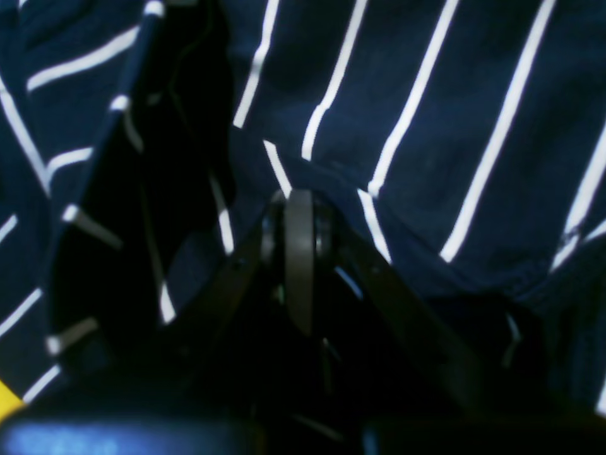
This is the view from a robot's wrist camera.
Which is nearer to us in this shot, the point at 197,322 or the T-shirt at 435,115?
The point at 197,322.

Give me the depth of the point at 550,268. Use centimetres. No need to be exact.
10 cm.

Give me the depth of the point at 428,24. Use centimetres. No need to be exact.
11 cm.

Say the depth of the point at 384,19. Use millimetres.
112 mm.

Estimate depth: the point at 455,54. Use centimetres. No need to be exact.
11 cm.

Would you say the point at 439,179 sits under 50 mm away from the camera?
No.

